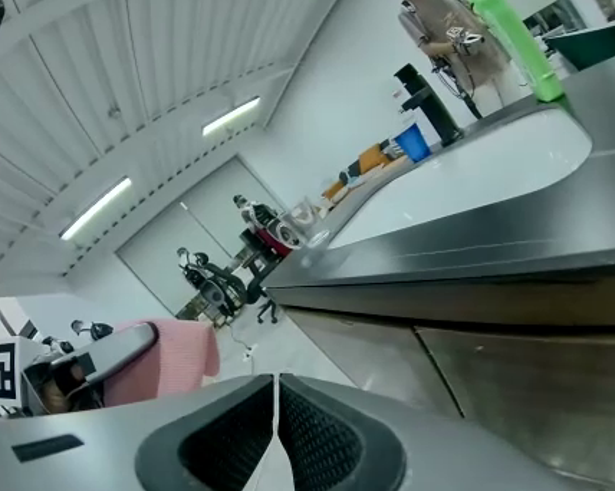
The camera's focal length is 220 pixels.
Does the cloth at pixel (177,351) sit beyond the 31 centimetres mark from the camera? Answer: no
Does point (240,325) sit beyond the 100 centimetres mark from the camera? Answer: yes
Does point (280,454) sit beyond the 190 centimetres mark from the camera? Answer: no
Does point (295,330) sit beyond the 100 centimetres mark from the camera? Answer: yes
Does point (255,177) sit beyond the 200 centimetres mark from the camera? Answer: yes
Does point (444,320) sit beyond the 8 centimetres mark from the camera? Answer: yes
